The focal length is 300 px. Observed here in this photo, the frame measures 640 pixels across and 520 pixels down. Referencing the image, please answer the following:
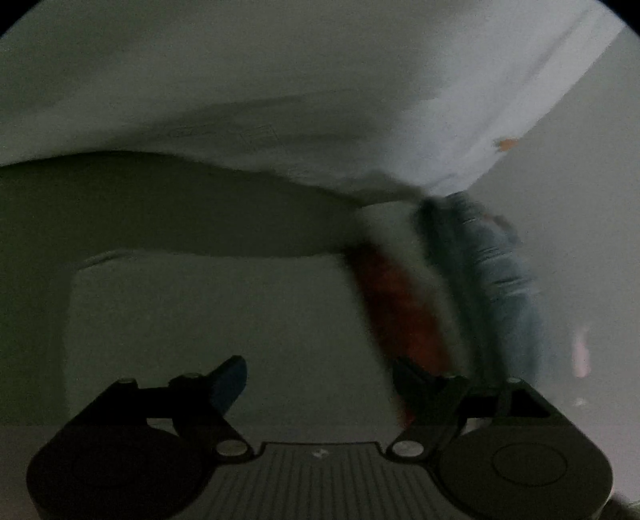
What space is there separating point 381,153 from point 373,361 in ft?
0.918

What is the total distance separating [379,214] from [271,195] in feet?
0.486

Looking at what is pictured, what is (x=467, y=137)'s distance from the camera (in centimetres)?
38.9

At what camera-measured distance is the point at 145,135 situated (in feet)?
0.874

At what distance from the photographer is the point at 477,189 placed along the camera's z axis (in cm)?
48.9

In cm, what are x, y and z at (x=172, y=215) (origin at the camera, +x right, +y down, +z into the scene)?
(-16.5, -7.8, 28.6)

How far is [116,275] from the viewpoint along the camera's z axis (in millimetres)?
225

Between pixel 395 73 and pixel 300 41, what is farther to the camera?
pixel 395 73

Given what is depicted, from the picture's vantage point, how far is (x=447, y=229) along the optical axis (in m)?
0.281

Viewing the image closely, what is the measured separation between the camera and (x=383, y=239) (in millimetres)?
300

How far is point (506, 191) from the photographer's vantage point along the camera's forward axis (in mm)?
444

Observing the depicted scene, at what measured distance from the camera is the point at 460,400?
0.275 ft

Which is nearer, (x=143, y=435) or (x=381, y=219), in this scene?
(x=143, y=435)

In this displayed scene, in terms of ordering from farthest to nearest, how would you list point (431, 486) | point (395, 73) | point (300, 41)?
point (395, 73) → point (300, 41) → point (431, 486)

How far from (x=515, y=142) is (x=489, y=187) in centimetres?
10.3

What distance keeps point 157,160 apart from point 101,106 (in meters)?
0.113

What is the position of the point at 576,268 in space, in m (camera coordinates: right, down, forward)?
(0.389, -0.032, 0.350)

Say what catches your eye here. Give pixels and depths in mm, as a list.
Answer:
- pale folded garment (224,320): 262 mm
